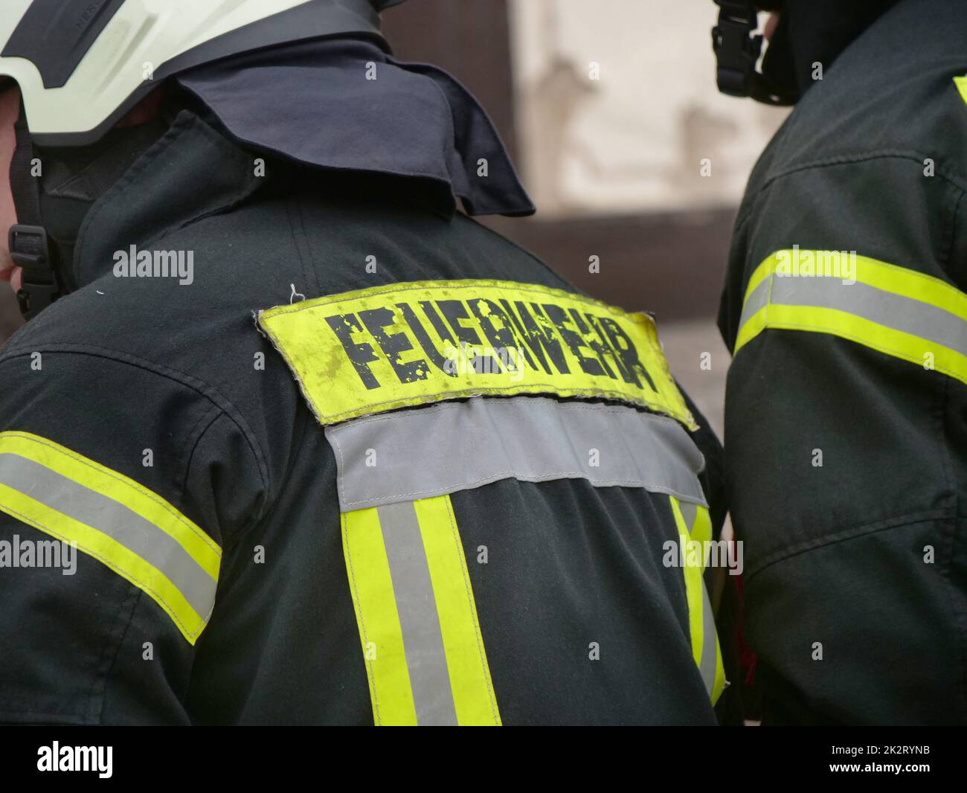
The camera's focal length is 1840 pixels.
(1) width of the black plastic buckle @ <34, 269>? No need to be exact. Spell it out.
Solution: Three centimetres.
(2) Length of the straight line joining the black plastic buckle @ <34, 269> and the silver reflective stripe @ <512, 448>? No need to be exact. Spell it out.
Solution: Forty-two centimetres.
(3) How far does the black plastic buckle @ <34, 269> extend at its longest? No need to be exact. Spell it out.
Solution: Seven centimetres.
